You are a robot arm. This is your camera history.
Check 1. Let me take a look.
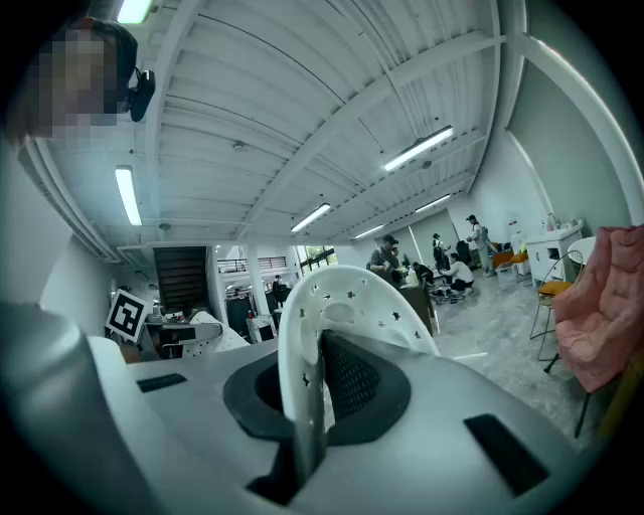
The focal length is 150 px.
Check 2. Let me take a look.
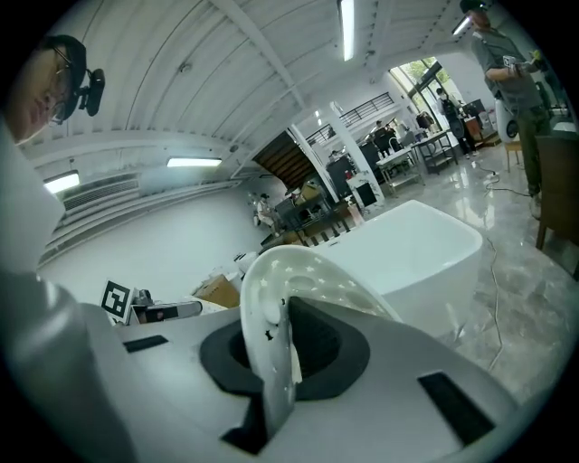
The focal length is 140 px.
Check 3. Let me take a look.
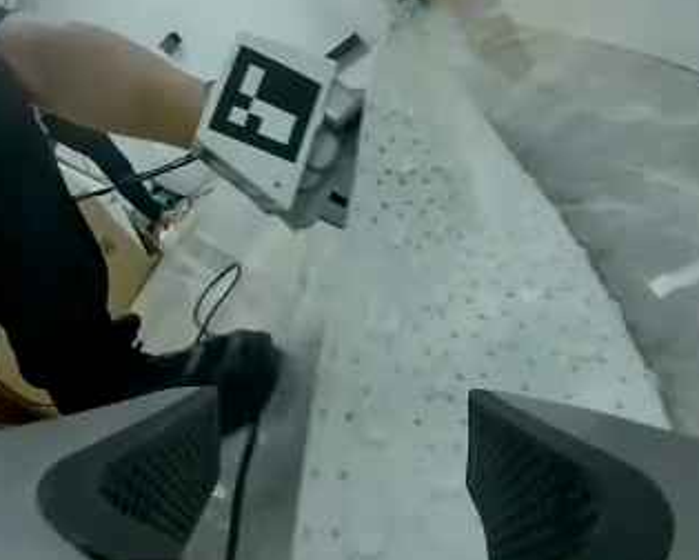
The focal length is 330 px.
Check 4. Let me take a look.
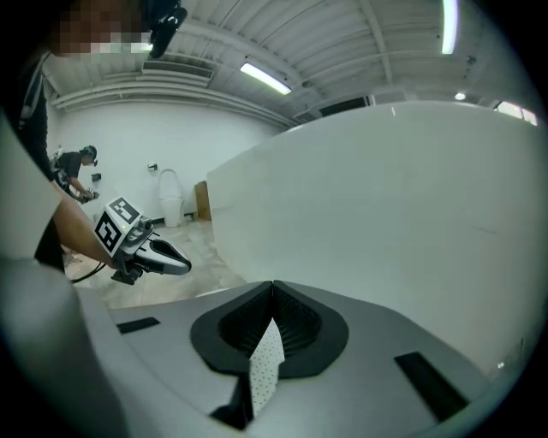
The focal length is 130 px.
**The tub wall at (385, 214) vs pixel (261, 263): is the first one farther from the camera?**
no

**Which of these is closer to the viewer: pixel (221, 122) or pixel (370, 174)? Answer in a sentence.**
Pixel (370, 174) is closer to the camera.

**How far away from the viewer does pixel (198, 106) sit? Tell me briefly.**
Around 214 centimeters.

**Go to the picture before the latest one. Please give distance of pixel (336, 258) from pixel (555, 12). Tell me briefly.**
Best guess: 52 centimeters.

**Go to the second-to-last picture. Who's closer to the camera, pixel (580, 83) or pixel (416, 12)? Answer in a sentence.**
Pixel (580, 83) is closer.

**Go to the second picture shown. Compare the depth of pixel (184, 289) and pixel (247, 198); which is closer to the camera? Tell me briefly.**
Closer: pixel (184, 289)

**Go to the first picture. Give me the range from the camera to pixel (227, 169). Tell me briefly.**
About 174 centimeters.

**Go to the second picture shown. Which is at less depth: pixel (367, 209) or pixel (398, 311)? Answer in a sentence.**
I'd say pixel (398, 311).

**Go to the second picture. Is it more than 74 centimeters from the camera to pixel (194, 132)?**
yes

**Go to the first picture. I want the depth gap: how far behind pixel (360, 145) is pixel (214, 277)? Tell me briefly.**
124 centimeters behind.

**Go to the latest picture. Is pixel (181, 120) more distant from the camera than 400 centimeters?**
no

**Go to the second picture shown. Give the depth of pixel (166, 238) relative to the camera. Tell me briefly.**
About 226 centimeters from the camera.

